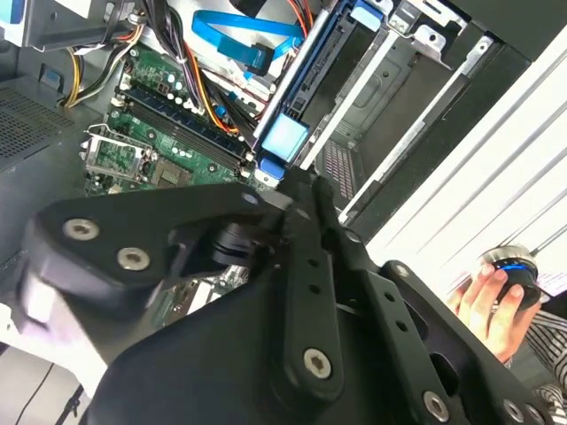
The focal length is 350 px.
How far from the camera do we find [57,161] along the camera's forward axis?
342mm

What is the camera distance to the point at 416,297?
0.11 metres

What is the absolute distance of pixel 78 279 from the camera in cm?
6.6

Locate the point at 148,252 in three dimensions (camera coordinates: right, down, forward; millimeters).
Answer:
(-29, 9, 76)

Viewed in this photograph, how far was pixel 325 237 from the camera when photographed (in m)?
0.13

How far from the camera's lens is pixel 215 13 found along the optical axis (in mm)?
215

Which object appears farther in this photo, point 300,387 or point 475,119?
point 475,119

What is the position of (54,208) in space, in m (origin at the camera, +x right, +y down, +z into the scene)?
(-0.048, 0.000, 0.074)

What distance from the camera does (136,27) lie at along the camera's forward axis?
0.31m

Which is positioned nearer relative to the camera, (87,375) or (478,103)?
(87,375)

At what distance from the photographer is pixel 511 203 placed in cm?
40.4

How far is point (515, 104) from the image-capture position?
349 millimetres

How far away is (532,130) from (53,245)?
1.415 feet

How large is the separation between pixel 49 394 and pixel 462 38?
168.9cm

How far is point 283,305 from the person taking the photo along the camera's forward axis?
7.8 centimetres

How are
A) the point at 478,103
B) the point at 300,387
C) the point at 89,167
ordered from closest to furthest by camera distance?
1. the point at 300,387
2. the point at 478,103
3. the point at 89,167

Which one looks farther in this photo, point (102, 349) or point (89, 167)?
point (89, 167)

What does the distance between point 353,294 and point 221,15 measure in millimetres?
194

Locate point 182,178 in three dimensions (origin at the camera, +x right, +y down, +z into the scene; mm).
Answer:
(-118, -37, 412)

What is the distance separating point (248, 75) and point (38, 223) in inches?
9.98

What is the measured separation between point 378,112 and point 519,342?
350 millimetres

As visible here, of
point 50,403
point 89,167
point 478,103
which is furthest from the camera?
point 50,403

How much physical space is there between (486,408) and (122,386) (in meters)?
0.08
